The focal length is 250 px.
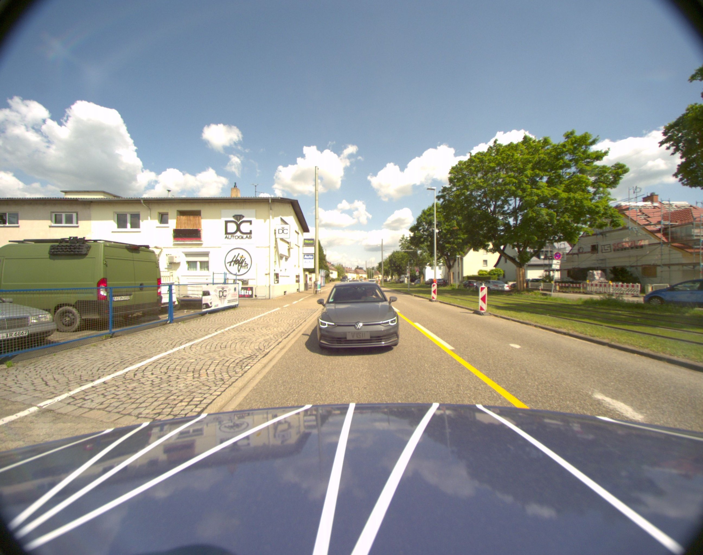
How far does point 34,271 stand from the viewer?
6.64 meters

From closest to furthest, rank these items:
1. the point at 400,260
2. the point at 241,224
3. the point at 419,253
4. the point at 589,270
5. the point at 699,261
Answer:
the point at 241,224
the point at 699,261
the point at 589,270
the point at 419,253
the point at 400,260

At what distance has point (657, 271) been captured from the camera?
77.9 feet

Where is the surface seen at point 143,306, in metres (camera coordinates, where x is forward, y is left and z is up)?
(8.01, 6.78, -0.85)

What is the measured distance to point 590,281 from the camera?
2593cm

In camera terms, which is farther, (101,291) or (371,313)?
(101,291)

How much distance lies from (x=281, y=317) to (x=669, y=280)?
113ft

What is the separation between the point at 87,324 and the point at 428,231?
3745cm

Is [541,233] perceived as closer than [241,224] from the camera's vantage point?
No

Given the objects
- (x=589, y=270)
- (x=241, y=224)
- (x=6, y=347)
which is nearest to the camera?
(x=6, y=347)

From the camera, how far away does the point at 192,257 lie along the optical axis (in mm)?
18118

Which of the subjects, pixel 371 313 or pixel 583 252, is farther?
pixel 583 252

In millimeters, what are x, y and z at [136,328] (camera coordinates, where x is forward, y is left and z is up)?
(7967, 6969, -1562)

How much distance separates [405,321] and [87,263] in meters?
9.62

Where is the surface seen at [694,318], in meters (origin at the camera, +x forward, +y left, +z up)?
(9.76, -13.52, -1.49)

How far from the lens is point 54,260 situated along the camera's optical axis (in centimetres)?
657

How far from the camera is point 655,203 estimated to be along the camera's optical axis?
27.7 meters

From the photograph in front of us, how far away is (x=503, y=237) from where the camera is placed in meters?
22.9

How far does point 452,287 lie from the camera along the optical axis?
112 feet

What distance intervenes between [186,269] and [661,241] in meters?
41.9

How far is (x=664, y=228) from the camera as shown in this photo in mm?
24059

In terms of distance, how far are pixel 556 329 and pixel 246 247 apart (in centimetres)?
1773

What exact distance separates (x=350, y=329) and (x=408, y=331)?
3.15 meters
